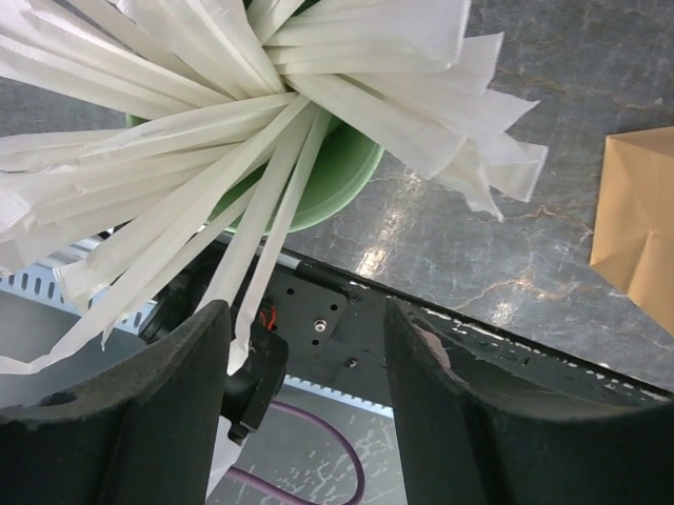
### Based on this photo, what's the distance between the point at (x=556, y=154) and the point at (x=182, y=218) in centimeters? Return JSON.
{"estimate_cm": 29.5}

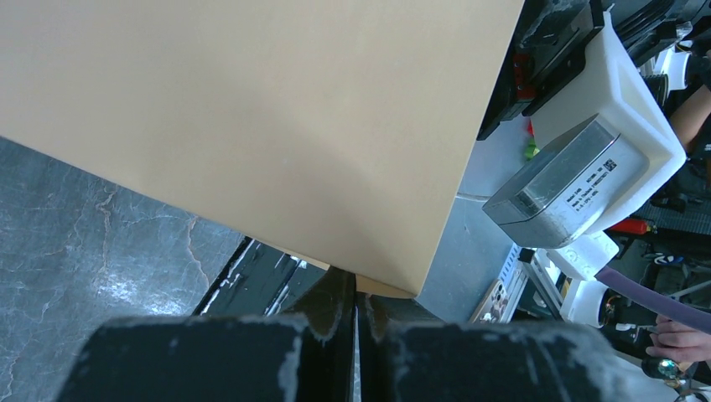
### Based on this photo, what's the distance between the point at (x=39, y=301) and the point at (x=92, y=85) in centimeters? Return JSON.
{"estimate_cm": 24.2}

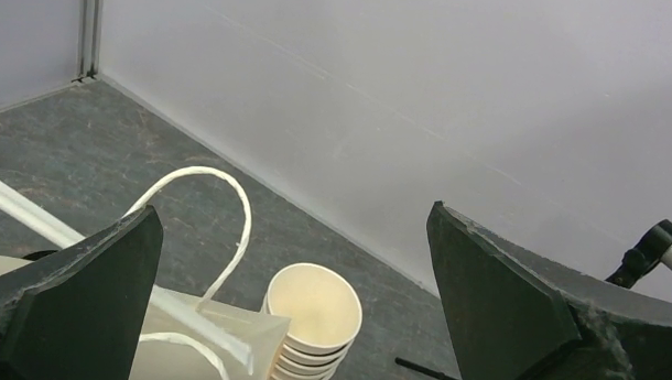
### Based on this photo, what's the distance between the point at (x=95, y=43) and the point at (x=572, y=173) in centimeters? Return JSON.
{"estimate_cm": 88.8}

